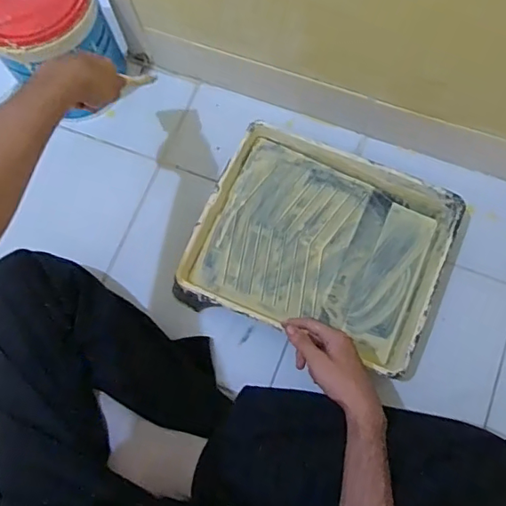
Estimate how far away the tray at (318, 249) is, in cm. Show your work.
Endpoints: (204, 207), (435, 290)
True span ≈ 35.9 cm
Span in pixels = √((435 - 204)² + (290 - 207)²) = 245 px
Focal length ≈ 520 px
Depth = focal length · true span / span in pixels = 520 · 35.9 / 245 = 76.2 cm
